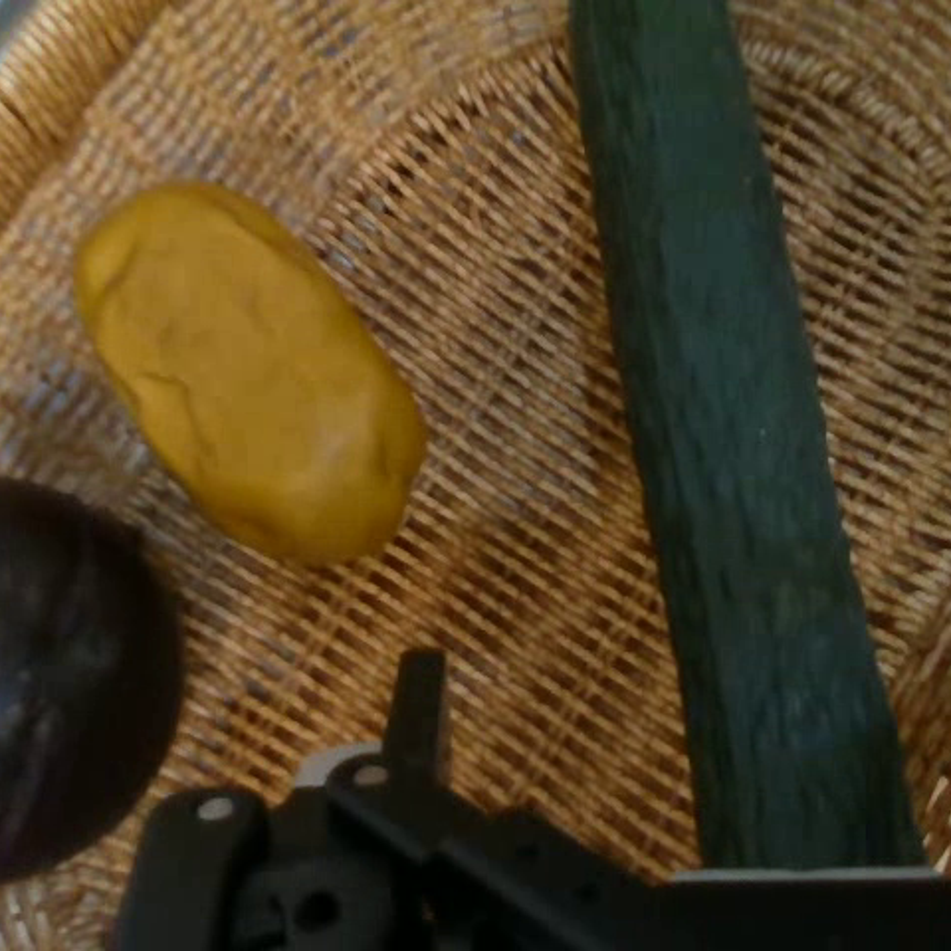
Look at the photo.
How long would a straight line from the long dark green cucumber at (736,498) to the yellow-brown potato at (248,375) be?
I'd say 0.098 m.
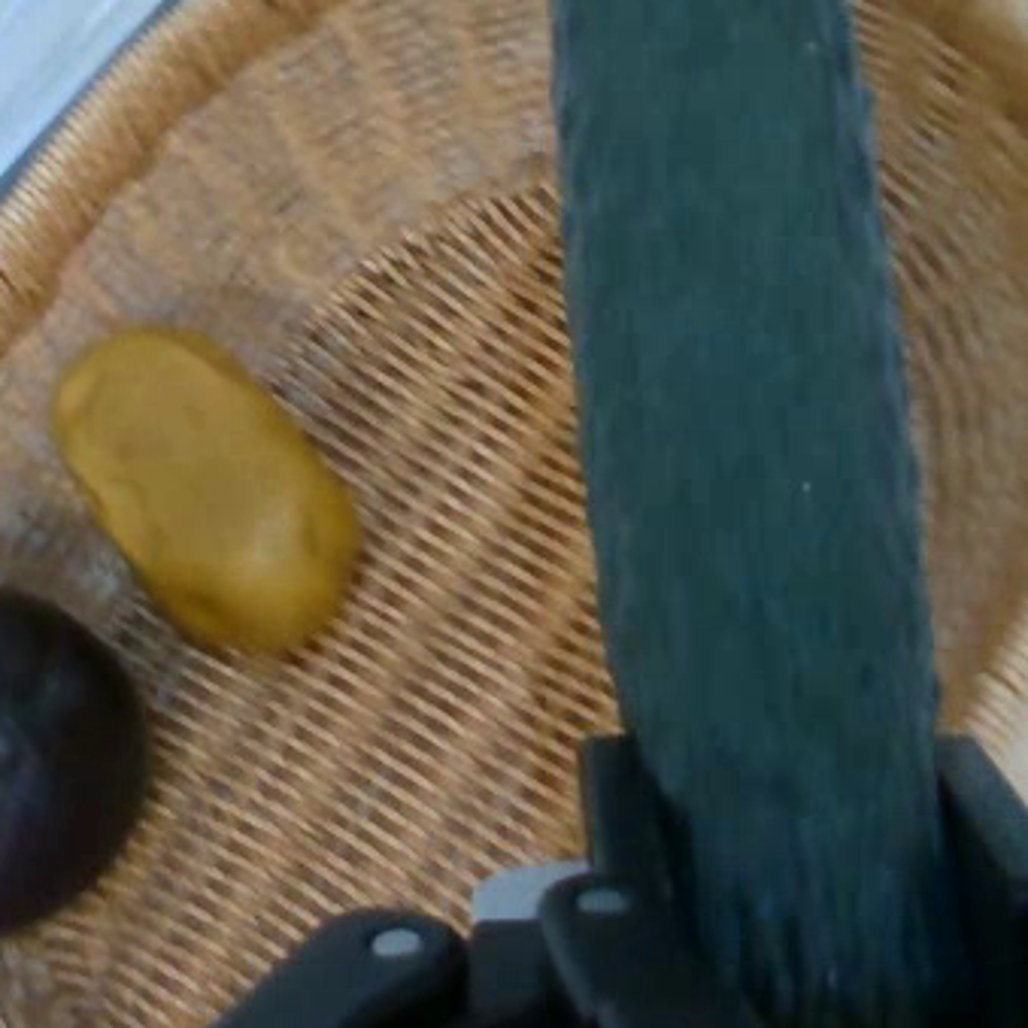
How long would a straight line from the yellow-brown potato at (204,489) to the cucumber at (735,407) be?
I'd say 0.269 m.
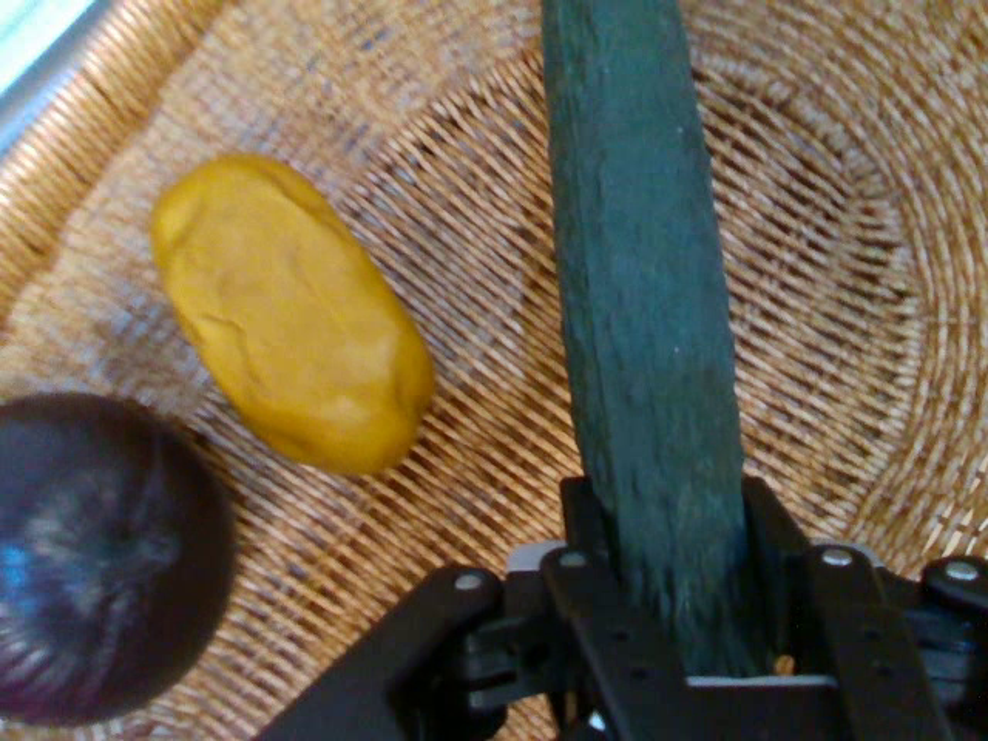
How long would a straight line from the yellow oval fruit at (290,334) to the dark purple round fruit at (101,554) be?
I'd say 0.066 m.
